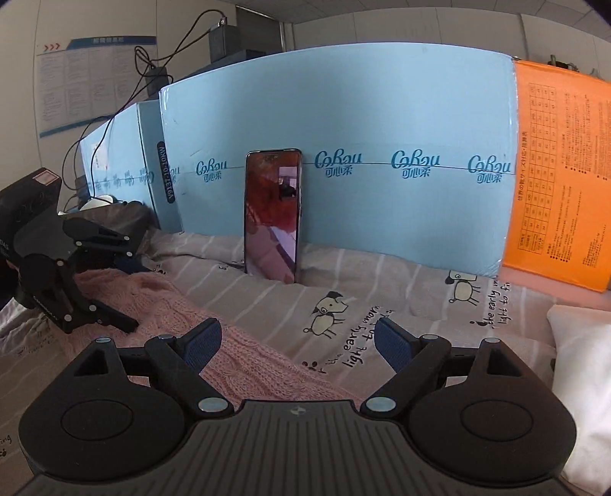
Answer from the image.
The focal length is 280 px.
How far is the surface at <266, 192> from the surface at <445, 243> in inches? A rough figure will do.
9 inches.
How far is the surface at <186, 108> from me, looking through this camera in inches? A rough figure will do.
13 inches.
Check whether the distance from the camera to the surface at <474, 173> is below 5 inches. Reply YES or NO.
NO.
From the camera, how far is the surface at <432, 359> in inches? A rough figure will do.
3 inches.
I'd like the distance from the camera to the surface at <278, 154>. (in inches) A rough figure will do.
12 inches.
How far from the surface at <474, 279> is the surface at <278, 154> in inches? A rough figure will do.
11 inches.
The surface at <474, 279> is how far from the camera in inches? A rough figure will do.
11 inches.
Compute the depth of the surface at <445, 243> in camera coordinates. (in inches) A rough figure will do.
12 inches.
